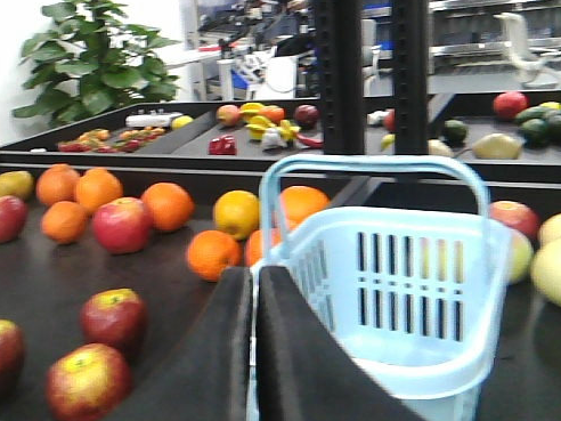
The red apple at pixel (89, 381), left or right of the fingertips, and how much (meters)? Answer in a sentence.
The arm's lateral step to align the jaws with the red apple at pixel (89, 381) is 0.138 meters to the left.
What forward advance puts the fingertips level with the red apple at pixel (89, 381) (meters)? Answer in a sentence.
Along the tool axis, the red apple at pixel (89, 381) sits beyond the tool tip by 0.295 meters.
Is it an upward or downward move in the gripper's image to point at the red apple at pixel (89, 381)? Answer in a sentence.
Aiming the end effector at the red apple at pixel (89, 381) requires, in the camera image, a move down.
